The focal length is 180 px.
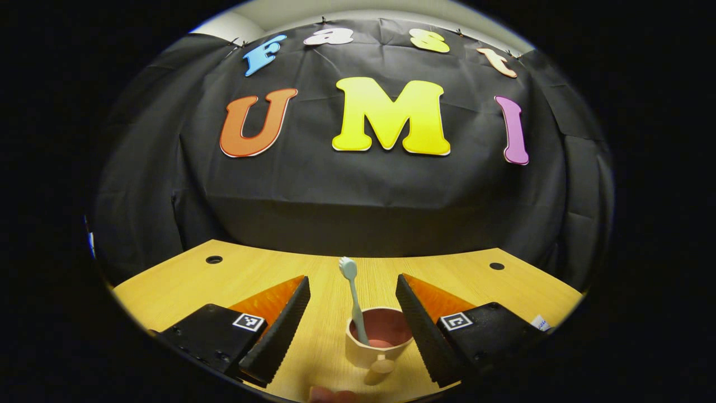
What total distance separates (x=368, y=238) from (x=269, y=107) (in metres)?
0.558

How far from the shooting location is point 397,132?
450 mm

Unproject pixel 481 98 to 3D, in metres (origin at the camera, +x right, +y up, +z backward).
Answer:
(0.450, 0.444, -0.409)

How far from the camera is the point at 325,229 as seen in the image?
475mm

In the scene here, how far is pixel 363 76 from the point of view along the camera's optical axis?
42.0cm

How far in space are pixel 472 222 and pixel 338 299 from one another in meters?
0.459

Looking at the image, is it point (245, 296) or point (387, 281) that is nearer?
point (245, 296)

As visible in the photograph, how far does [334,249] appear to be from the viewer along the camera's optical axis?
1.591 feet

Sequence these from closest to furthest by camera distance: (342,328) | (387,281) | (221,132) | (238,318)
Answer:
(238,318) < (342,328) < (387,281) < (221,132)

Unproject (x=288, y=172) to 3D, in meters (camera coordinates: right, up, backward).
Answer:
(-0.186, 0.108, -0.454)

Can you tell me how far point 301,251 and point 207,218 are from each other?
37.3 cm

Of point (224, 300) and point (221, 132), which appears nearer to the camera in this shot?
point (224, 300)

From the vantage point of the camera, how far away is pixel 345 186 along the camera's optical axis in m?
0.462

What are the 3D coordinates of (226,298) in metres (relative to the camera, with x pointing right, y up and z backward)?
(-0.233, -0.185, -0.217)

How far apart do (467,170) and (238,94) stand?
0.843 m

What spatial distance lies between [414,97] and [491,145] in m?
0.297

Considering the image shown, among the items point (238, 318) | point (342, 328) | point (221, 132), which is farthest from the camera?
point (221, 132)

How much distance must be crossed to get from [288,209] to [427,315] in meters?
0.452

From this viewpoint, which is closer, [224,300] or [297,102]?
[224,300]

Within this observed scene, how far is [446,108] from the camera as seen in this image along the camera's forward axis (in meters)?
0.436

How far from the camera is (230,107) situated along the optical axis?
426 mm

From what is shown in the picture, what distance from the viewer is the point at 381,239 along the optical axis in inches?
18.95

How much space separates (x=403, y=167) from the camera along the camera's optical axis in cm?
46.2
